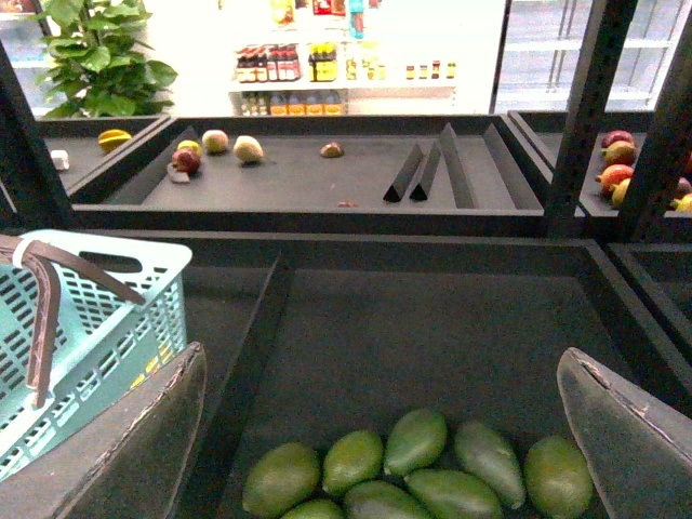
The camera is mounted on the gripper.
Q1. depth of the spot at pixel column 527, row 180
Roughly is fine.
A1. About 112 cm

Q2. is the spot at pixel column 357, row 302 further away than 200 cm from cam
Reply YES or NO.
A2. NO

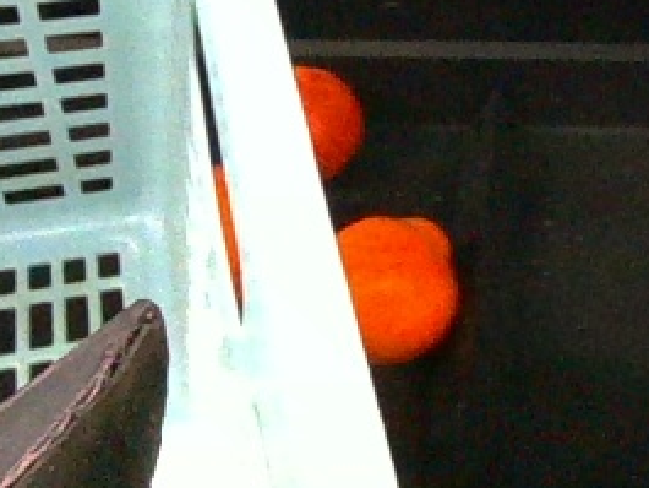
Q3. depth of the spot at pixel column 86, row 172
Roughly is fine.
A3. About 42 cm

Q4. is the spot at pixel column 476, row 302 further away than 20 cm from cam
Reply YES or NO.
A4. YES

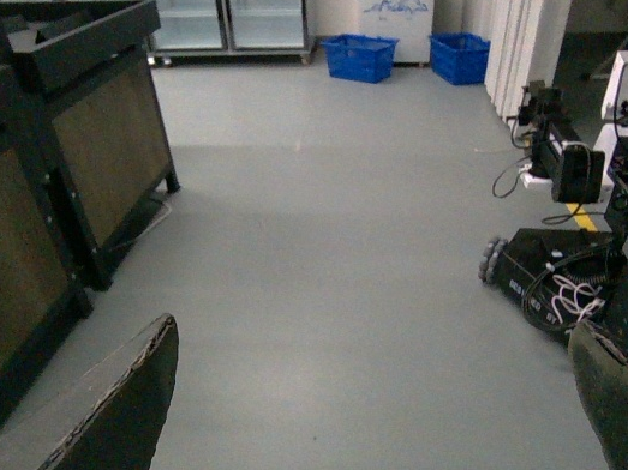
Q5. depth of the spot at pixel column 117, row 451
Roughly is fine.
A5. About 8 cm

Q6. is the spot at pixel column 624, row 422 further away than 5 cm from cam
Reply YES or NO.
A6. YES

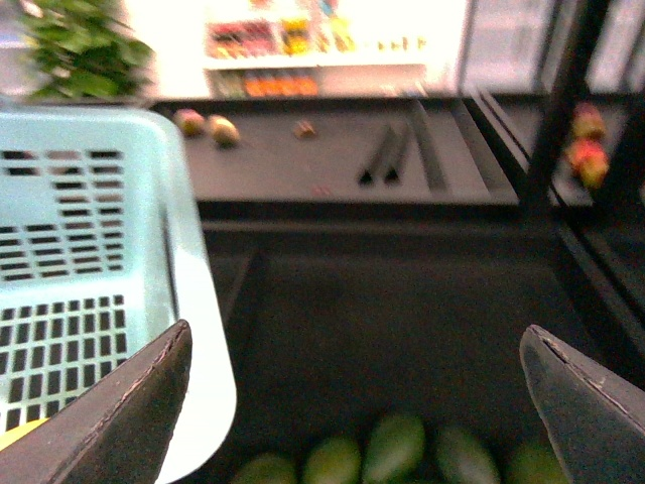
Q7. depth of the spot at pixel column 578, row 331
Roughly is fine.
A7. About 62 cm

Q8. is the spot at pixel column 476, row 122 further away than 95 cm from cam
Reply YES or NO.
A8. YES

